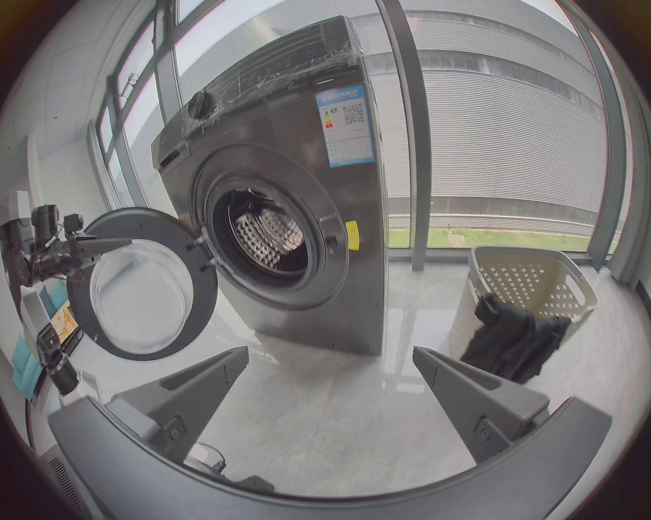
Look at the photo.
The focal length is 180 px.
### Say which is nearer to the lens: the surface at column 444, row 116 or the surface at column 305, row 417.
surface at column 305, row 417

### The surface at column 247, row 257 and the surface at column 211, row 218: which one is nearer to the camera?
surface at column 211, row 218

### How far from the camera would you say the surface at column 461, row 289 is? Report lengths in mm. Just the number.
711

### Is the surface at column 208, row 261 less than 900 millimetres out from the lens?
Yes.

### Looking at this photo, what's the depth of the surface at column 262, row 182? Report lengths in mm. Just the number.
308

